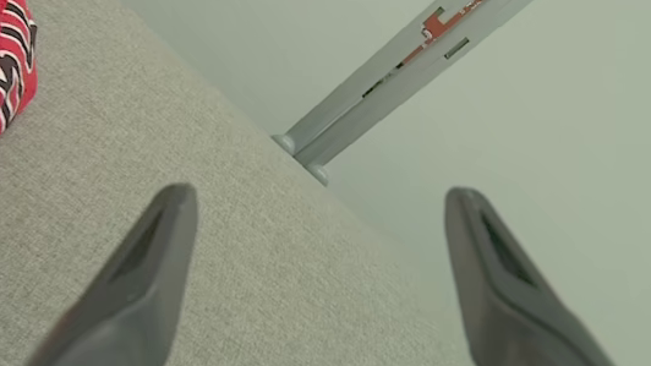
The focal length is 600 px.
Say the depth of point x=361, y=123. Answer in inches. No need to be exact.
32 inches

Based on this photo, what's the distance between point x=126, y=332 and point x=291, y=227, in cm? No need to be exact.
33 centimeters

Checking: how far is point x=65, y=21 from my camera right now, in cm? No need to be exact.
35 centimeters

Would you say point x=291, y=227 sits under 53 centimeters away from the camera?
yep

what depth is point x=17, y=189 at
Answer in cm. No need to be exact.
25 centimeters

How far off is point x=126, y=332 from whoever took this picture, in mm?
76 millimeters

